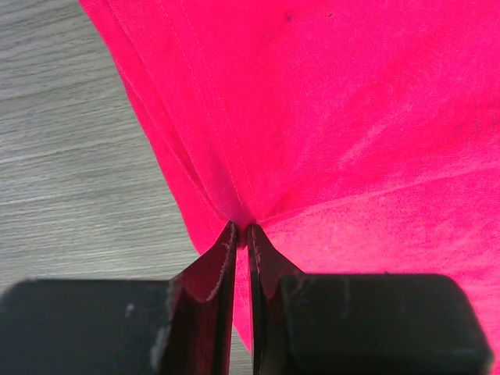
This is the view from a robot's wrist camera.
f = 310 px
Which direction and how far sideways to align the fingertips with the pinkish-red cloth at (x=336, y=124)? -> right by 40 mm
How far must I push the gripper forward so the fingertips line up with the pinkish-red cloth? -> roughly 23 mm
